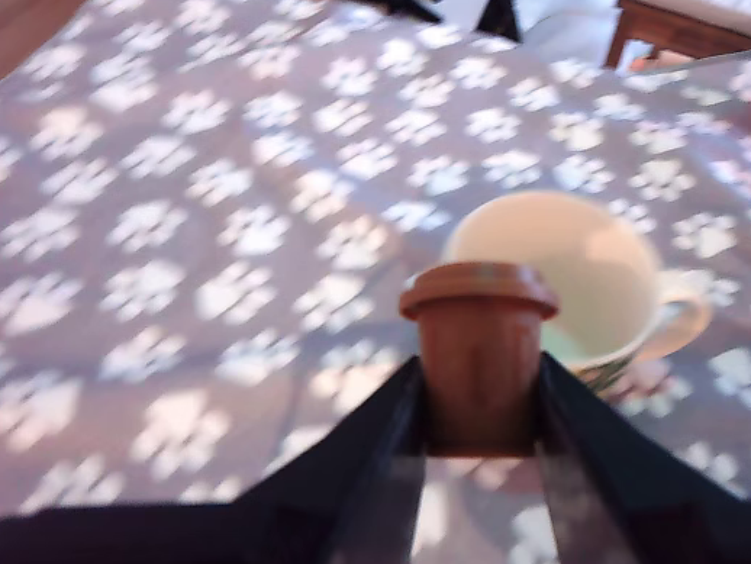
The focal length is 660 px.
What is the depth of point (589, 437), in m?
0.09
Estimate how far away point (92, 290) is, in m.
0.31
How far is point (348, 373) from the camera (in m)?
0.29
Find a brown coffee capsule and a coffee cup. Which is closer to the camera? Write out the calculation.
Brown coffee capsule: pixel (480, 312), depth ≈ 11.1 cm
Coffee cup: pixel (628, 312), depth ≈ 26.5 cm
Comparison: 11.1 < 26.5
Closer: brown coffee capsule
